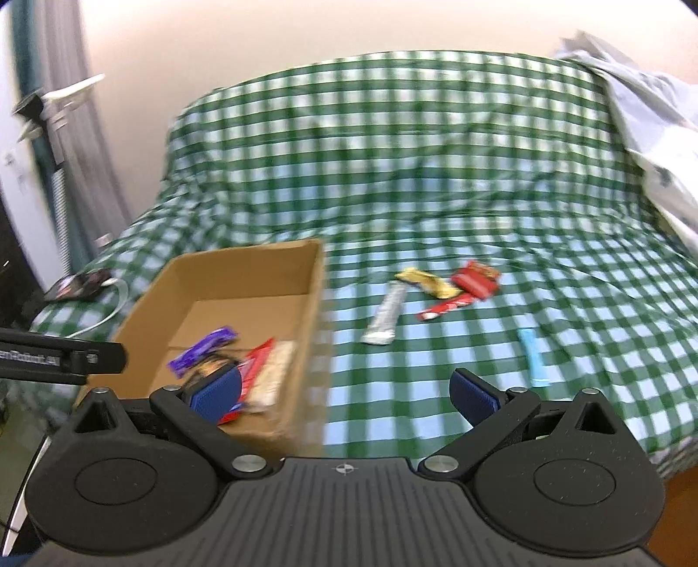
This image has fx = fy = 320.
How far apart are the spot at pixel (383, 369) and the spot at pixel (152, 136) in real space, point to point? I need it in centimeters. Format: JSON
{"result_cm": 101.0}

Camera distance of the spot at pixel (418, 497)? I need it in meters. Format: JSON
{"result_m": 0.047}

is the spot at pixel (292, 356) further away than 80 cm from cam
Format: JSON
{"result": false}

